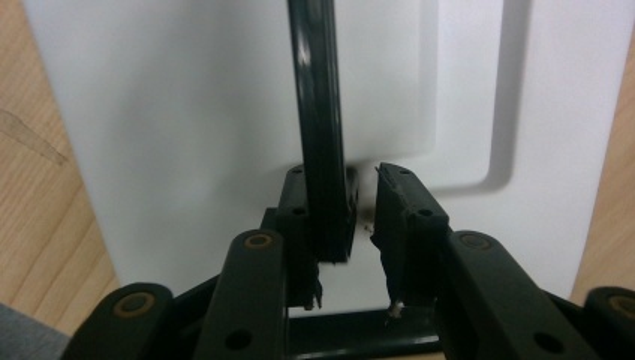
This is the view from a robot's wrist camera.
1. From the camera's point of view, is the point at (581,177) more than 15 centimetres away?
No
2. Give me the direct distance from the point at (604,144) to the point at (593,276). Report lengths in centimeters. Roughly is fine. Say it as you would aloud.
Eight centimetres
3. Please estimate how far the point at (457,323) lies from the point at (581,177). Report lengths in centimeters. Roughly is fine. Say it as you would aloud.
Eight centimetres
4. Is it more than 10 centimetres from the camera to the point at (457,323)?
No
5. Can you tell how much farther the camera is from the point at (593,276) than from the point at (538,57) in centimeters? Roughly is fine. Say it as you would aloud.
Six centimetres
